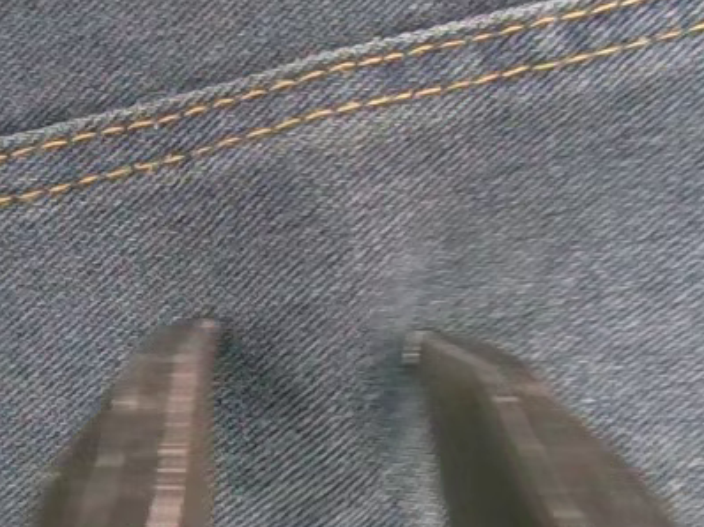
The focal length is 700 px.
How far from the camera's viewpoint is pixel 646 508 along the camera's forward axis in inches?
2.69

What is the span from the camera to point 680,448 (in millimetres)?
112

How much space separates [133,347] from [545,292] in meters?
0.065

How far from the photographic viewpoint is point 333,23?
0.104m

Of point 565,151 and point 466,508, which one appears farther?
point 565,151

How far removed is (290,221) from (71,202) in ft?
0.104

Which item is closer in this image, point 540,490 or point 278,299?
point 540,490

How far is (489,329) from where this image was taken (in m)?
0.110

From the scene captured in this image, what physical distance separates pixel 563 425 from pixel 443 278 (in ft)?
0.116

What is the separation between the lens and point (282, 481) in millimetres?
108

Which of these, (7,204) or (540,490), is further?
(7,204)

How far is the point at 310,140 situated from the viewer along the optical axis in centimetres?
10.0

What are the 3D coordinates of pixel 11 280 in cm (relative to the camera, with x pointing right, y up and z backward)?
(-5.0, -0.3, -9.7)

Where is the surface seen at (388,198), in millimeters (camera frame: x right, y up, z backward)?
(5, 9, -102)

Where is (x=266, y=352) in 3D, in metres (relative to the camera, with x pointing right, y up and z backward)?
(-0.013, -0.013, -0.103)

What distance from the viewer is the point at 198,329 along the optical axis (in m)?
0.091

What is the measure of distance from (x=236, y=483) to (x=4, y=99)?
2.71 inches

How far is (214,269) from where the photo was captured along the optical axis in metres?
0.101

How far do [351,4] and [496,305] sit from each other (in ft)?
0.166

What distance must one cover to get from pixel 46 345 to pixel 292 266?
39 mm

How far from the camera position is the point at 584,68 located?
0.347 ft
